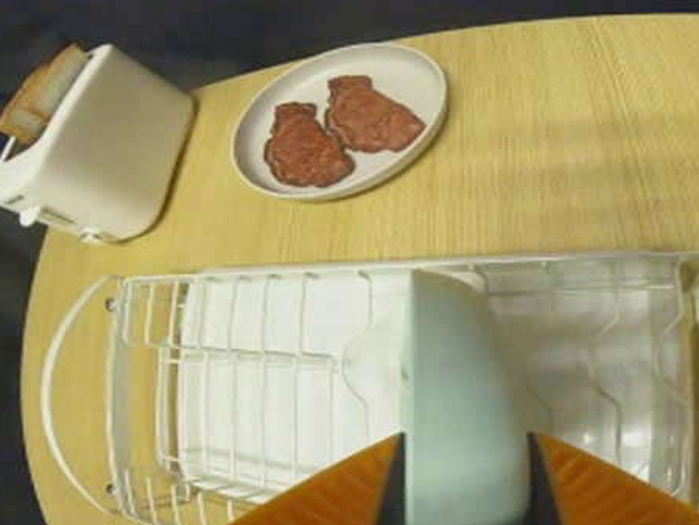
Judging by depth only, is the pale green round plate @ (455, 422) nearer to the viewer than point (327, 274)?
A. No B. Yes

B. Yes

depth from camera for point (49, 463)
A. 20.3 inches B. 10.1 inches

A. 20.3 inches

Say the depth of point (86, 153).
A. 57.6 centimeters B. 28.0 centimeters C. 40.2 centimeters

C. 40.2 centimeters

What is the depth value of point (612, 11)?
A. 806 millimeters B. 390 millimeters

B. 390 millimeters

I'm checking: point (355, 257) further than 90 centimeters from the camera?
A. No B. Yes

A. No

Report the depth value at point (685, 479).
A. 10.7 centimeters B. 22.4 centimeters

B. 22.4 centimeters

